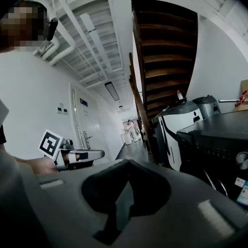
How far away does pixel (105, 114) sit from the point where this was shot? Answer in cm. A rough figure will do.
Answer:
286cm
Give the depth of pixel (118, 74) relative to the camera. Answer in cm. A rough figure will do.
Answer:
199cm
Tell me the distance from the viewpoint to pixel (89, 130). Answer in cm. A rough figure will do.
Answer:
151cm
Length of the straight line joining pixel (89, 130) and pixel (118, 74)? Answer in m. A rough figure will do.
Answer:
1.80m
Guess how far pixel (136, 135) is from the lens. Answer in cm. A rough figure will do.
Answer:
388cm
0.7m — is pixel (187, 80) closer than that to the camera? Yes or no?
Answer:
No
